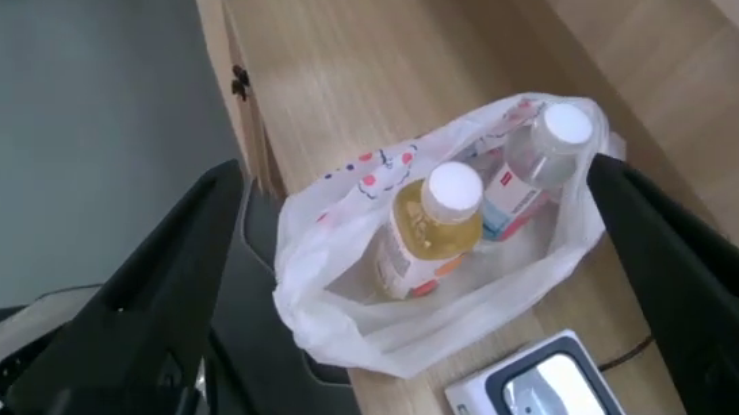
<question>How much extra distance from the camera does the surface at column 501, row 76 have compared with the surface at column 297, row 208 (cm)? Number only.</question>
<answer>15.8</answer>
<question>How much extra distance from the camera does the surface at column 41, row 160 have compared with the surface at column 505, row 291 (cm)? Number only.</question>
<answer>81.9</answer>
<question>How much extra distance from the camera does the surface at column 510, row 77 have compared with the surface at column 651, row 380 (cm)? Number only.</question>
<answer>15.7</answer>
